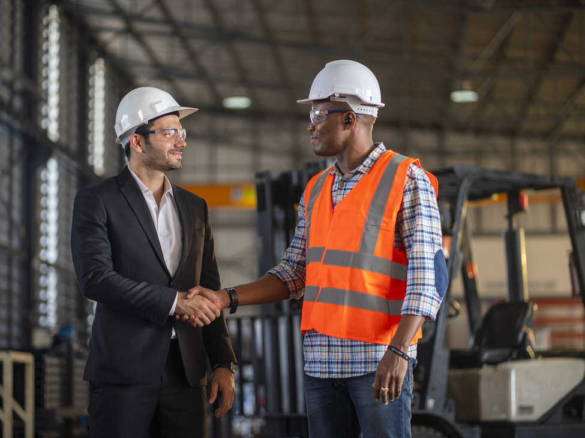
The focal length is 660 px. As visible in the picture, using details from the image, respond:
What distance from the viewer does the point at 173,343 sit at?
301 cm

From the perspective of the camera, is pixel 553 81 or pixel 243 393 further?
pixel 553 81

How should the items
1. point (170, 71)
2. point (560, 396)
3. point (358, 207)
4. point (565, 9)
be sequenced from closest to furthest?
1. point (358, 207)
2. point (560, 396)
3. point (565, 9)
4. point (170, 71)

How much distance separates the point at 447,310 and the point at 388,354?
294 cm

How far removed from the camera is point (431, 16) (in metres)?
17.5

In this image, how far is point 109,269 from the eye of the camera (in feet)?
9.21

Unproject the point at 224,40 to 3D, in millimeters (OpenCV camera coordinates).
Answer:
(-1852, -4842, 17797)

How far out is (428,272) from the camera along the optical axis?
2.60 m

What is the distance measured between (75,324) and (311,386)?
16362 millimetres

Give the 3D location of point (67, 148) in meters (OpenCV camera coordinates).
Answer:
(-6.02, -1.89, 17.58)

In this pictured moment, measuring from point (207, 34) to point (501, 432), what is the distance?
13.5 metres

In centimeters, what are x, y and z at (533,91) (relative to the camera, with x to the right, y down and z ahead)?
(751, -398, 2045)

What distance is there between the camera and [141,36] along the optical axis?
783 inches

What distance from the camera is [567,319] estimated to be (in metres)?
27.0

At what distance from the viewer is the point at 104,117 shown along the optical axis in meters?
21.4

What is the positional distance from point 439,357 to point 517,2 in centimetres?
1313

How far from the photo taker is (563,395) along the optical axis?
5781 mm

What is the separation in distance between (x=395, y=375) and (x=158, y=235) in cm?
127

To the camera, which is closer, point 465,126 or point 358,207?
point 358,207

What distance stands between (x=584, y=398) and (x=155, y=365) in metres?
4.41

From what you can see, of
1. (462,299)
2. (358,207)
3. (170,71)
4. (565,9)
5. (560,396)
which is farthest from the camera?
(462,299)

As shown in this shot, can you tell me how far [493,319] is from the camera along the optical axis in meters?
6.16

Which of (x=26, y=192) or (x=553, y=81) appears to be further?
(x=553, y=81)
